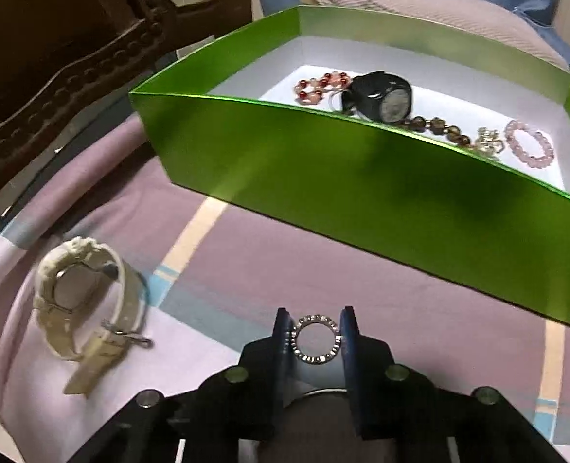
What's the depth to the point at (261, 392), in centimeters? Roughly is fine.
Roughly 7 cm
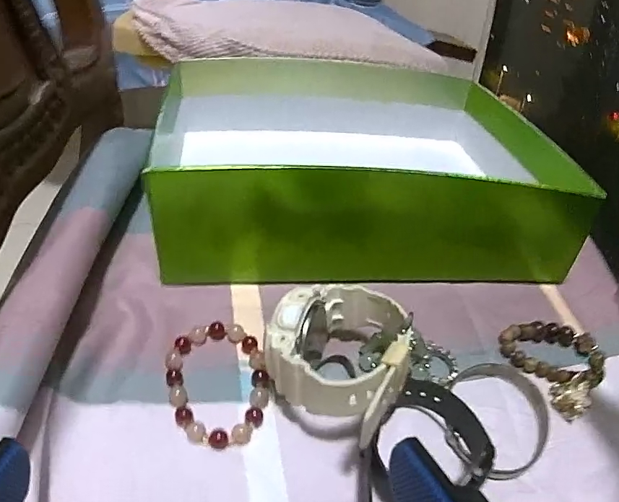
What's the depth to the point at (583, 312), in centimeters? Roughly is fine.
Roughly 26 cm
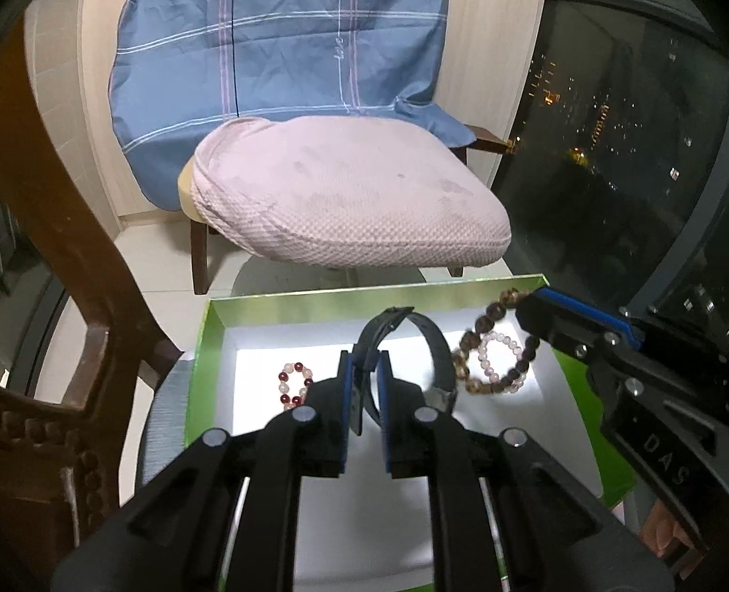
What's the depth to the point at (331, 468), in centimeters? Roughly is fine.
Roughly 7 cm
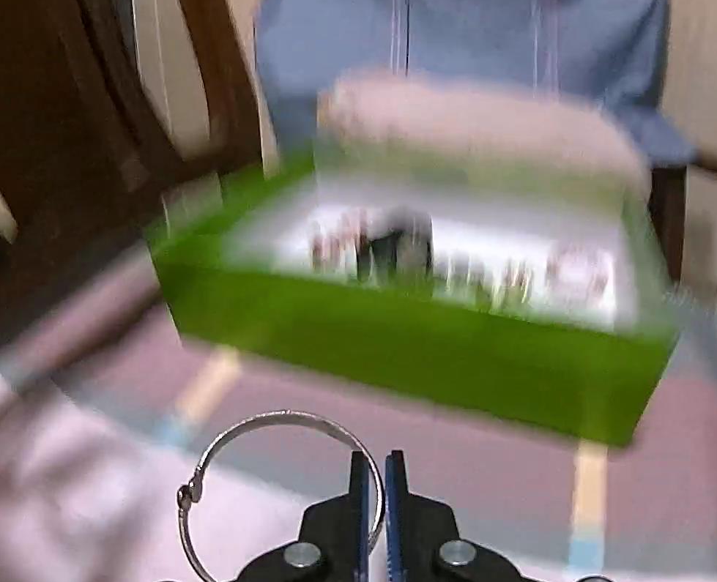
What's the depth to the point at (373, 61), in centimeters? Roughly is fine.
Roughly 94 cm
